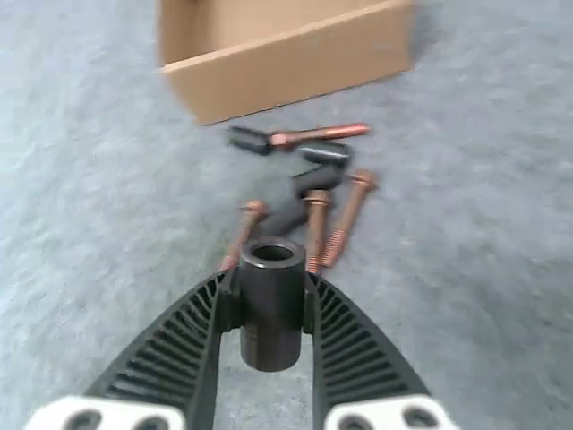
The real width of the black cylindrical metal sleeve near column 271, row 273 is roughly 2 cm.
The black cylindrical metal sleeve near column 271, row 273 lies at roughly 12 cm from the camera.
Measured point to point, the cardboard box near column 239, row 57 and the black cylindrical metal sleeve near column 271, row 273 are 22 cm apart.
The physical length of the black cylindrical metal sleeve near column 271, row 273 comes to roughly 4 cm.
